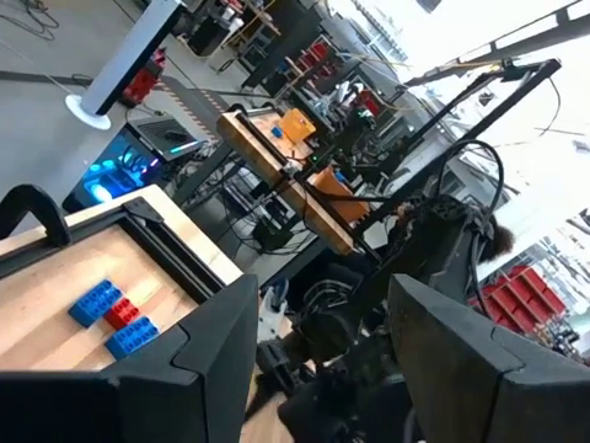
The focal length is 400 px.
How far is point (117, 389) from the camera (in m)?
0.03
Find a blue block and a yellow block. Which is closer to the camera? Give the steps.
Blue block: at (137, 334), depth ≈ 49.5 cm
Yellow block: at (295, 124), depth ≈ 224.0 cm
Compare the depths: 49.5 < 224.0
Closer to the camera: blue block
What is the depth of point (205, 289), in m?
0.67
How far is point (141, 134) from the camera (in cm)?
165.2
